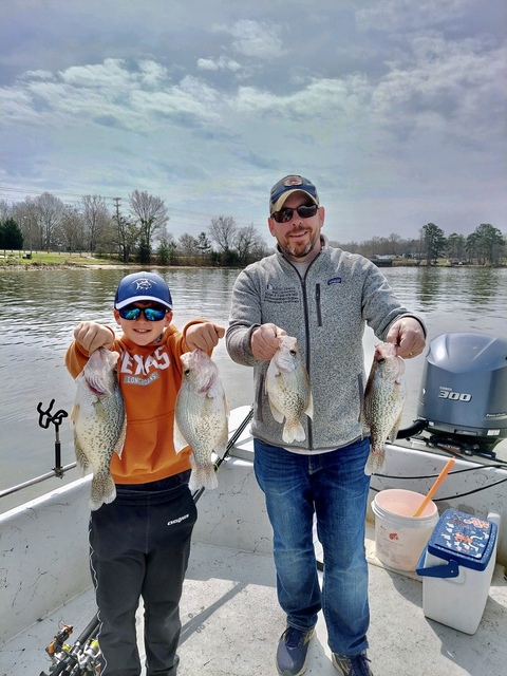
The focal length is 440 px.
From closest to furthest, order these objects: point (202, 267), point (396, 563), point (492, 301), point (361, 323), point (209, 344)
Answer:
point (209, 344)
point (361, 323)
point (396, 563)
point (492, 301)
point (202, 267)

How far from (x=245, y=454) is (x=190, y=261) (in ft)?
188

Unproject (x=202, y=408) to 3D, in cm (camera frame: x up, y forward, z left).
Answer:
(-28, 177, 20)

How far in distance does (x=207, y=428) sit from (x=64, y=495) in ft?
4.86

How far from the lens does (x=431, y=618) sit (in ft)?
8.90

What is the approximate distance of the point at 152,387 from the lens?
6.75 ft

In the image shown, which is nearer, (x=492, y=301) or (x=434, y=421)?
(x=434, y=421)

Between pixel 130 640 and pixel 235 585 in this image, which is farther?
pixel 235 585

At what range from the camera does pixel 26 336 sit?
18016 millimetres

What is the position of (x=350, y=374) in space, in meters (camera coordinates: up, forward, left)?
(-0.18, 2.15, -0.47)

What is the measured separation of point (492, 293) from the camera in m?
38.4

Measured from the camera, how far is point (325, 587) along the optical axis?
2234mm

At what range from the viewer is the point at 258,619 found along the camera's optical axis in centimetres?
279

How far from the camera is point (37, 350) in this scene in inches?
629

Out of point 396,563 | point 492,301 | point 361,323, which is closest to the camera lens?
point 361,323

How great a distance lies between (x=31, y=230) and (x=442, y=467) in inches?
2895

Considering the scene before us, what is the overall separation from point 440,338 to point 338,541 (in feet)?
7.30

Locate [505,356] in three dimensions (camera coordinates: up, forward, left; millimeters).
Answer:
(-142, 3414, -1936)

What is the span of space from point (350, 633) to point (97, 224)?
213 ft

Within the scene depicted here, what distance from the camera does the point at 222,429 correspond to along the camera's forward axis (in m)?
1.82

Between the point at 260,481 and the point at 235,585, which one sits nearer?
the point at 260,481

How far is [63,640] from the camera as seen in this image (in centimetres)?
217

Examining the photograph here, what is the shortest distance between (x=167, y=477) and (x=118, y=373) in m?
0.54
